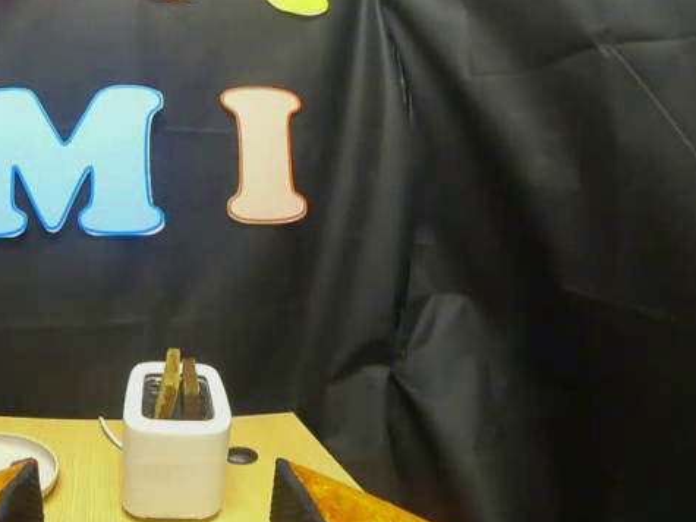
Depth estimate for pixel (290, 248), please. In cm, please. 91.3 cm
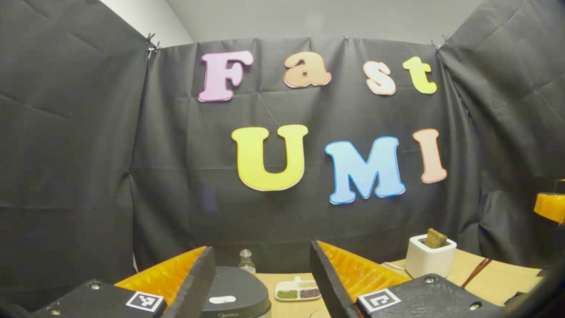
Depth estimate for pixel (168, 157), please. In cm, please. 99.8 cm
